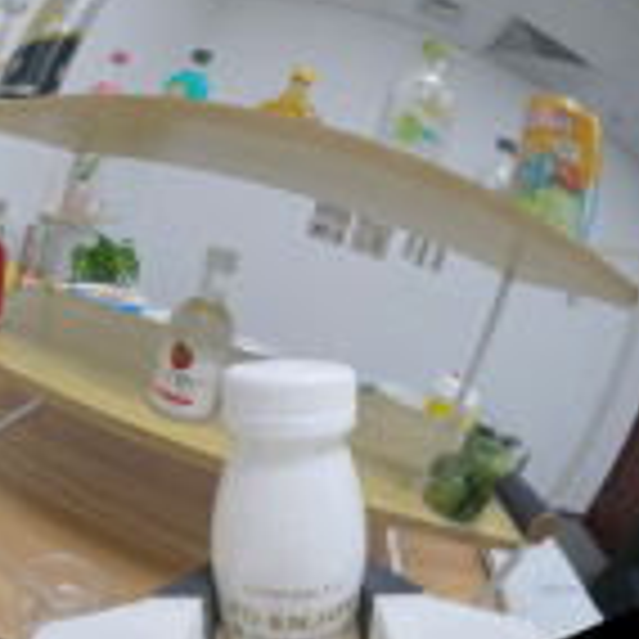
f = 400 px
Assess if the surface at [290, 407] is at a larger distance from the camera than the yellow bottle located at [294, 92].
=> No
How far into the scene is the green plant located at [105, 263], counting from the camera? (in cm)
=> 129.0
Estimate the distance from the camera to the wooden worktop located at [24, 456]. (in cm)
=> 30.5
